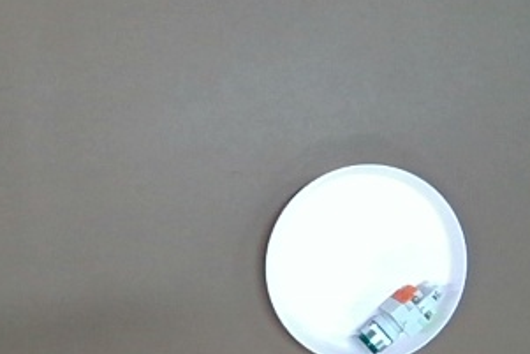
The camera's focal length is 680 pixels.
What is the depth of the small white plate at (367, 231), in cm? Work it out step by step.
Actual size ≈ 18.4 cm
Opposite edges: (266, 265), (465, 265)
Apparent size = 465 - 266 = 199 px
Depth = focal length × actual size / apparent size = 680 × 18.4 / 199 = 62.9 cm
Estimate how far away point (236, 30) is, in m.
0.61
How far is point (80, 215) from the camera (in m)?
0.63
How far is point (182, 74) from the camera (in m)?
0.62
